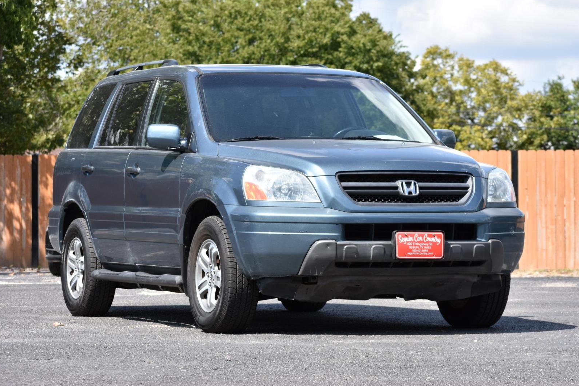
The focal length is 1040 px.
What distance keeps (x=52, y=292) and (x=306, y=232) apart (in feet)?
19.3

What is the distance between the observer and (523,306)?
1015 centimetres

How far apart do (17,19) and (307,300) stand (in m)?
12.2

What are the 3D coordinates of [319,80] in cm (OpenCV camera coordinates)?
(24, -92, 852)

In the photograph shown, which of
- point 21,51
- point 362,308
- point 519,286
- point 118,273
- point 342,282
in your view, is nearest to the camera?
point 342,282

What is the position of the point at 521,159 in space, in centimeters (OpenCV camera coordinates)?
(367, -53, 1647)

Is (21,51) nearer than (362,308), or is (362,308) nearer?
(362,308)

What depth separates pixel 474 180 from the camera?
732 cm

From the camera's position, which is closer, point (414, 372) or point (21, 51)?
point (414, 372)

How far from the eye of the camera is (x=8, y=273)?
16059 mm

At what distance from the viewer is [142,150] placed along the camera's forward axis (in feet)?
27.6

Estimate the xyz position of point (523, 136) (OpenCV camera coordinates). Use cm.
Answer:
(1763, -424, 7870)

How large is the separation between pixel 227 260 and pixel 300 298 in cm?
56

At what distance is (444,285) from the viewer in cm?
731

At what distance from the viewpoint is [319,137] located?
7.85 m

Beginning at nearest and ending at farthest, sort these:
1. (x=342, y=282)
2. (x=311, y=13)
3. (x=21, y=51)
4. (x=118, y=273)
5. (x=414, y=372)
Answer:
(x=414, y=372) → (x=342, y=282) → (x=118, y=273) → (x=21, y=51) → (x=311, y=13)

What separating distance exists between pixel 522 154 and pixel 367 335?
975cm

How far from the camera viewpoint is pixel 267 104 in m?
8.00

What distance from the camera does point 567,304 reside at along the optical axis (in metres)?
10.3

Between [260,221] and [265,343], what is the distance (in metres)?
0.79

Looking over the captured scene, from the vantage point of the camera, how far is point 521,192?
16408 millimetres

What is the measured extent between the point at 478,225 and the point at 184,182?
2125 mm
